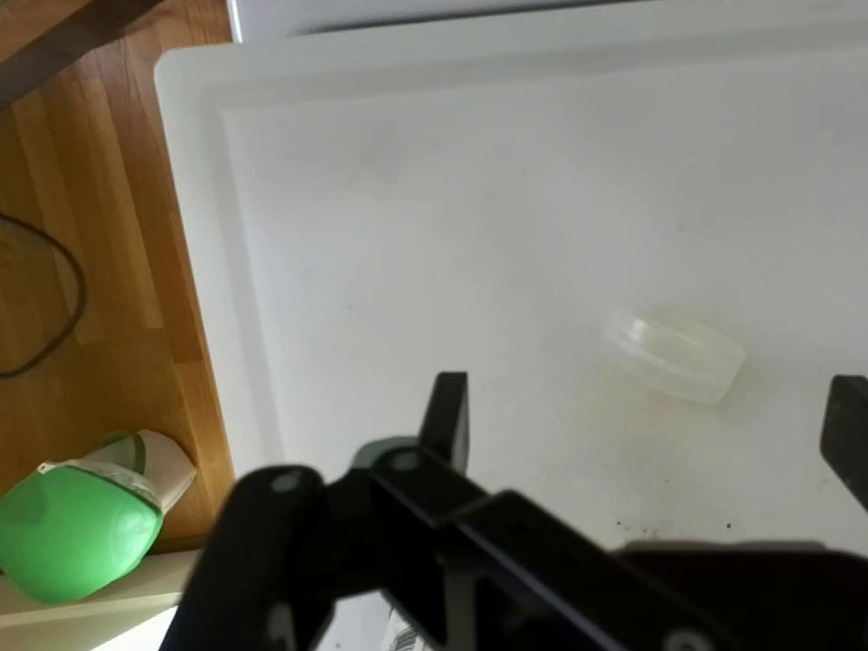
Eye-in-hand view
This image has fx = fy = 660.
The object referred to as the translucent cup is roughly 5.2cm long.
The physical width of the translucent cup comes out to 3.0cm.
The camera sees the translucent cup at a depth of 24.4cm.
